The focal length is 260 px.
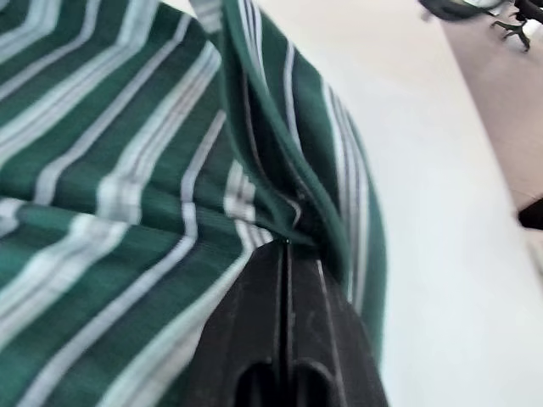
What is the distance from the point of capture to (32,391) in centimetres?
8.6

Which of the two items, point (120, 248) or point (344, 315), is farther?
point (120, 248)

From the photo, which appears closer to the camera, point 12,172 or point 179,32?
point 12,172

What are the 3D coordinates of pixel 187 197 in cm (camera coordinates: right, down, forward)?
(-4.3, -1.1, 12.2)

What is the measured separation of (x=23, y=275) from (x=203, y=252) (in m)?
0.071

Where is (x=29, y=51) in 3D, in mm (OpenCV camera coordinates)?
(-151, -103, 152)

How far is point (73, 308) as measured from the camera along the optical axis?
0.329ft

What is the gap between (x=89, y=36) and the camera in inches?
6.59

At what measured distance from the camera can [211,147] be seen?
139mm

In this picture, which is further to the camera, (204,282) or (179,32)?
(179,32)

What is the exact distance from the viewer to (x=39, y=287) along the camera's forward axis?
0.102 meters

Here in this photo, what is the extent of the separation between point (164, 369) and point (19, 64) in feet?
0.624

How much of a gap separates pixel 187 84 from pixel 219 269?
12.0cm

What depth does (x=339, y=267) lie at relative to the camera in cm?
8.1

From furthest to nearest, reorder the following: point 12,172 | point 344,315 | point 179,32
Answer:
point 179,32, point 12,172, point 344,315

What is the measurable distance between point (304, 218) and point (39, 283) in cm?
10.8

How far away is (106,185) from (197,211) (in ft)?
0.151

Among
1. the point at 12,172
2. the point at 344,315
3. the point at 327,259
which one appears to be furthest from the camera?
the point at 12,172

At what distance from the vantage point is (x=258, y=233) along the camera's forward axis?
0.111 meters

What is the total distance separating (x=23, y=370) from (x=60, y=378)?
14 millimetres

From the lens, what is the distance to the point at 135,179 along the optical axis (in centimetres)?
12.5

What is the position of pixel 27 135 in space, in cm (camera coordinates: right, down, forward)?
(-12.8, -4.4, 13.0)

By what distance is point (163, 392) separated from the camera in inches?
3.58
